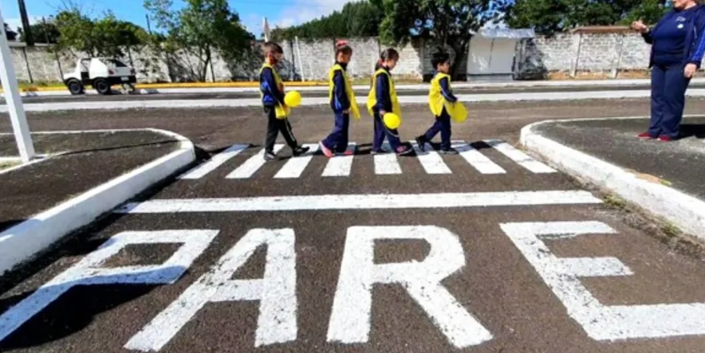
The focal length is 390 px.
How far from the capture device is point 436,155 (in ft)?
21.0

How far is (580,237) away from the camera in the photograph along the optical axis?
333 cm

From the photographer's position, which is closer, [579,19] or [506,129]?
[506,129]

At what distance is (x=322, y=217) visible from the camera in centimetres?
397

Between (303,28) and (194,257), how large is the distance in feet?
206

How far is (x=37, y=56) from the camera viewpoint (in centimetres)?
2594

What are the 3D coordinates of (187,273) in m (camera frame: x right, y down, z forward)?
(-1.25, 0.73, 2.96)

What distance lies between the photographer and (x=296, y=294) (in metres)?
2.65

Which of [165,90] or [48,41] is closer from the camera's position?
[165,90]

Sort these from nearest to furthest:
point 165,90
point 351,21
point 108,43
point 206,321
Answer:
1. point 206,321
2. point 165,90
3. point 108,43
4. point 351,21

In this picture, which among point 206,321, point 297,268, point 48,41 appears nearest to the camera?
point 206,321

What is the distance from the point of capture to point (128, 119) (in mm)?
11735

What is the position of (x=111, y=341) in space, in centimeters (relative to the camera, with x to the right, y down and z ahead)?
(-140, 96, 228)

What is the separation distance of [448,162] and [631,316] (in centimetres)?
382

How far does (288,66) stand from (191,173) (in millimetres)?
21857

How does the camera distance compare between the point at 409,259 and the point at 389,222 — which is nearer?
the point at 409,259

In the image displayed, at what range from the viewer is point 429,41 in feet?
81.9

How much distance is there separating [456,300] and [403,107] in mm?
10484

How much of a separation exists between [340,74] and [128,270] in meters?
4.13

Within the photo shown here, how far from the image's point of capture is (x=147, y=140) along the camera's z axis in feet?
23.5

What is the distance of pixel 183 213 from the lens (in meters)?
4.19

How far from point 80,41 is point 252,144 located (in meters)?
22.7

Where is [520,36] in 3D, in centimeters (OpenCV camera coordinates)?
(1024, -856, 2353)
